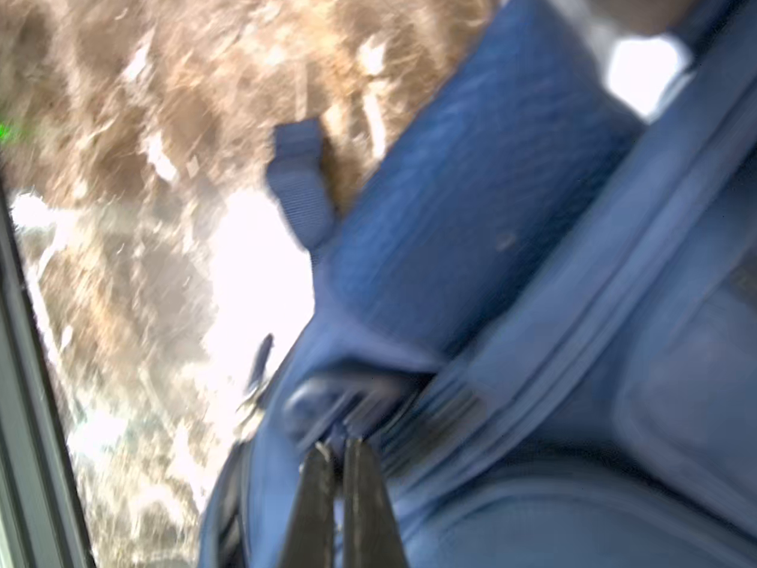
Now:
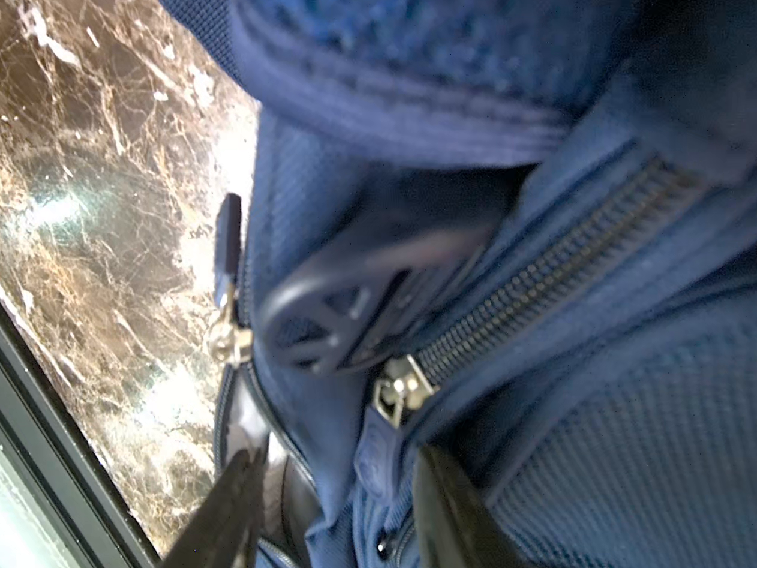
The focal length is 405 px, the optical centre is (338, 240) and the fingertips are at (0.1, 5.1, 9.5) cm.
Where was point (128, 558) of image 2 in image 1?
out of view
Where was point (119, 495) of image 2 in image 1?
[86, 531]
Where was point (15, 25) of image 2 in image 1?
[133, 143]
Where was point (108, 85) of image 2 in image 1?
[191, 204]
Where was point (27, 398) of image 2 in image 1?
[33, 422]
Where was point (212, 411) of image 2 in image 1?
[200, 473]
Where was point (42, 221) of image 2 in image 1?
[102, 282]
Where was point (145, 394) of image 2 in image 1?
[142, 444]
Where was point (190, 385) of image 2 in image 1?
[185, 446]
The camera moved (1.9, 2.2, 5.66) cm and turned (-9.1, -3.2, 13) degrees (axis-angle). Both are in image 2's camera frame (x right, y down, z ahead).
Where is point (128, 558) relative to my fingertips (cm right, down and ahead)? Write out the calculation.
In image 1: out of view, so can't triangulate
Depth ≈ 23.7 cm
Right of the camera ≈ -12.3 cm
Down from the camera ≈ 17.4 cm
From the fingertips = (right, down, depth) − fingertips = (-12.3, 17.4, 23.7) − (0.1, 5.1, 9.5) = (-12.4, 12.3, 14.2) cm
Is that point where the fingertips would close? no
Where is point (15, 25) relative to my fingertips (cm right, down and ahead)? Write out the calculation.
In image 1: (133, 143)
Lens distortion: small
Corrected for the turn = (133, 143) rotated by (9.1, 3.2, -13) degrees = (129, 124)
Disparity in x = 129 − 15 = 114 px
Pixels from centre = 129 − 338 = -209 px
Depth = (focal length × move right − pixels from centre × move ahead) / disparity = (405 × 1.9 − (-209) × 5.66) / 114 = (769.5 − (-1182.94)) / 114 = 1952.44 / 114 = 17.1 cm
Right of the camera ≈ -13.7 cm
Down from the camera ≈ -8.5 cm
From the fingertips = (right, down, depth) − fingertips = (-13.7, -8.5, 17.1) − (0.1, 5.1, 9.5) = (-13.8, -13.6, 7.6) cm
Is that point where the fingertips would close? no
